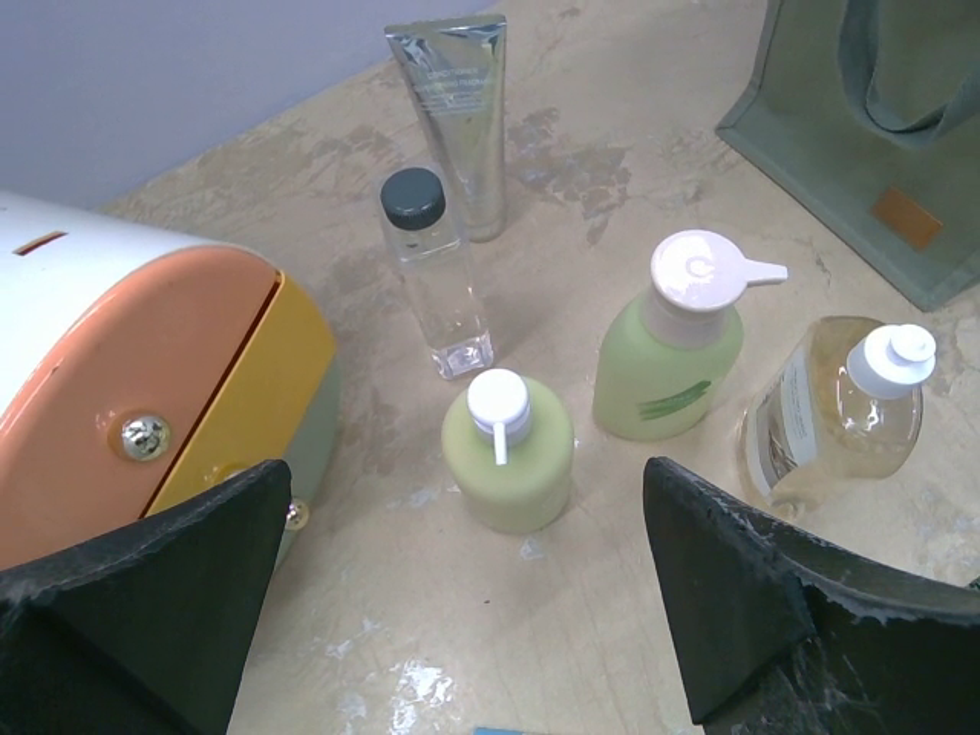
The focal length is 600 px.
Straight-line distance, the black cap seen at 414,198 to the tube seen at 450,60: 11.9 cm.
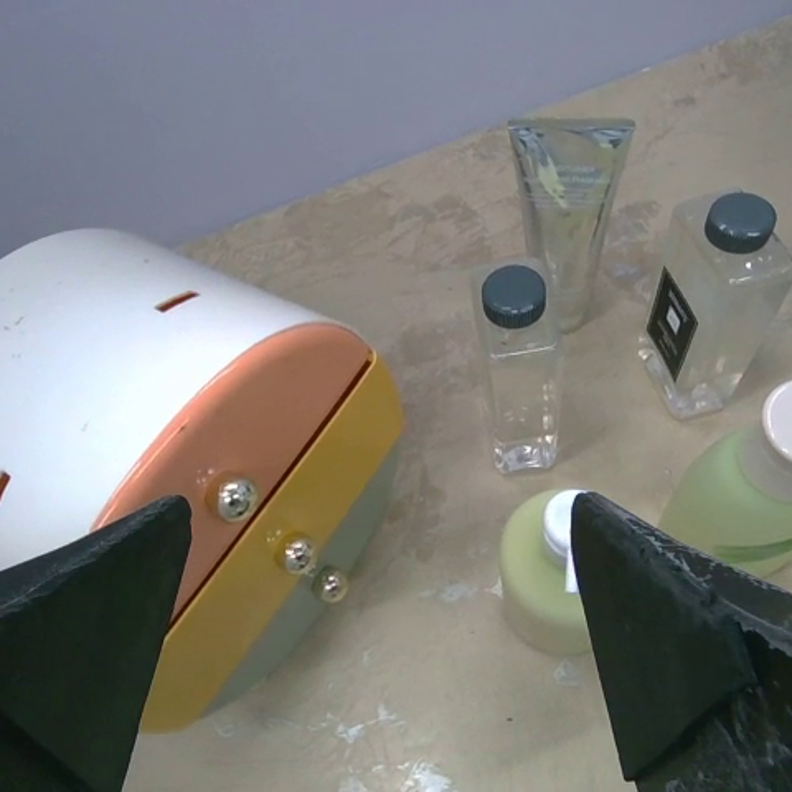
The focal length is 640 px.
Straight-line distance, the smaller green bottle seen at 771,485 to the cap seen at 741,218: 15.0 cm.
